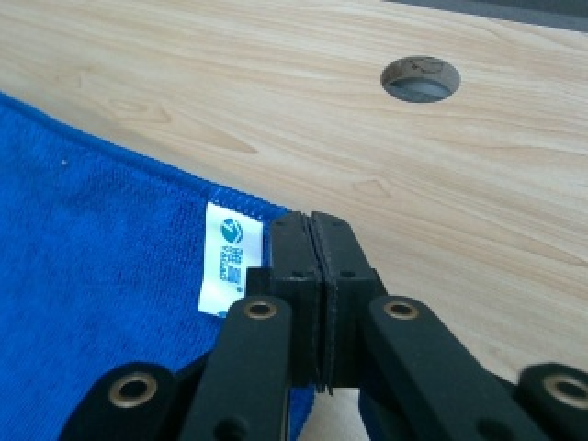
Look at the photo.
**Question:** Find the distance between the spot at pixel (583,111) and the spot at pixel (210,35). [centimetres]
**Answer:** 26.7

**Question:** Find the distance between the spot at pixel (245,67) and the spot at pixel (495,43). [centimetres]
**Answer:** 17.5

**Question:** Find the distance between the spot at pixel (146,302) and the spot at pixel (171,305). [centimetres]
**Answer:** 1.4

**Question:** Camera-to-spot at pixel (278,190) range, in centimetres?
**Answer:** 22.6

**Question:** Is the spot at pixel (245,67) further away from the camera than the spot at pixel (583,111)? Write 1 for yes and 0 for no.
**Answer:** 1

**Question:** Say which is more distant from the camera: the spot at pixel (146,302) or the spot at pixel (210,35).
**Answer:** spot at pixel (210,35)

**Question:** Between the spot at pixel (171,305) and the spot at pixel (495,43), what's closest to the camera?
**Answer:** spot at pixel (171,305)

